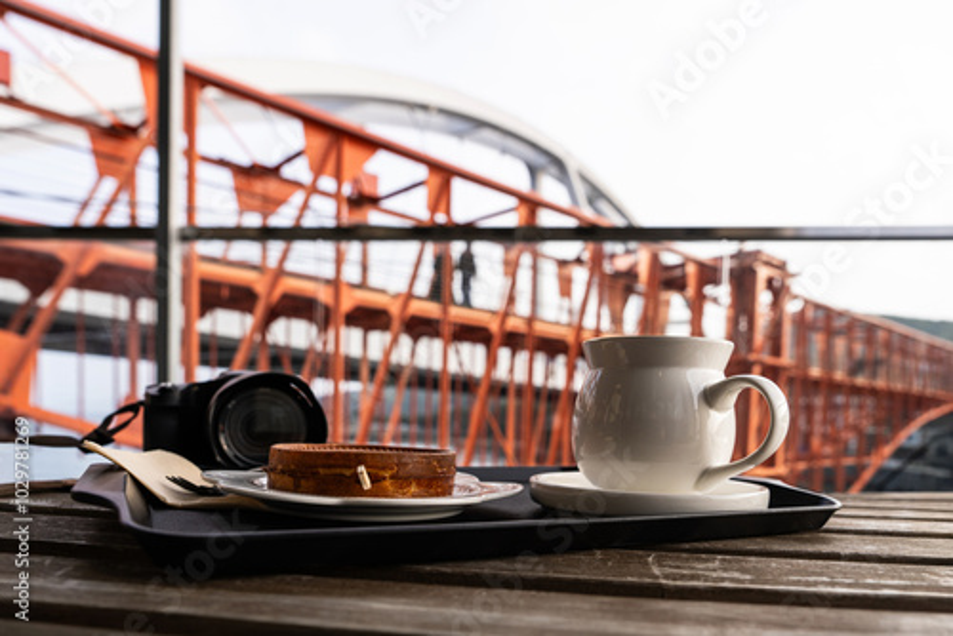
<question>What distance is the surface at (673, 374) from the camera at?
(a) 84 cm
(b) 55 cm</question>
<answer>b</answer>
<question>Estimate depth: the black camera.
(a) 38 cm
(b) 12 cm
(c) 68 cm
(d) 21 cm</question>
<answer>c</answer>
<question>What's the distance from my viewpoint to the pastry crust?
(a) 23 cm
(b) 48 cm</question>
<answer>b</answer>
